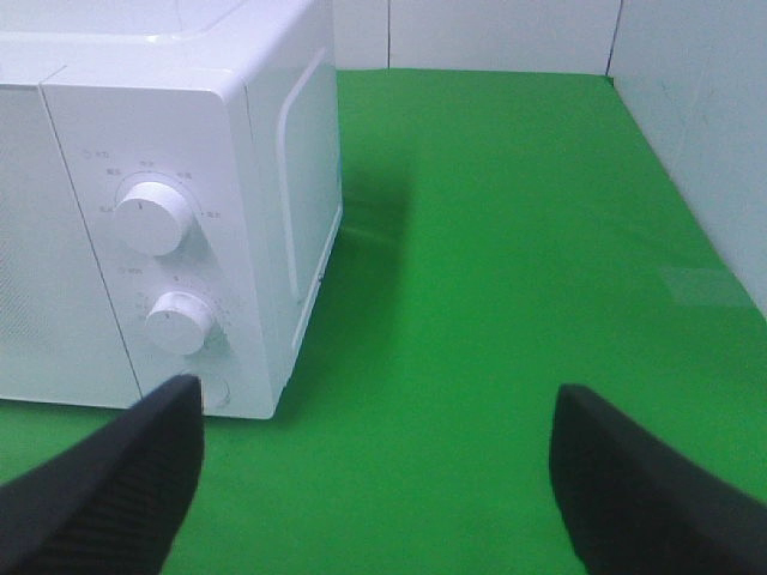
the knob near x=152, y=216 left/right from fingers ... left 0.115 metres
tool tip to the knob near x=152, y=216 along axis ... 0.200 metres
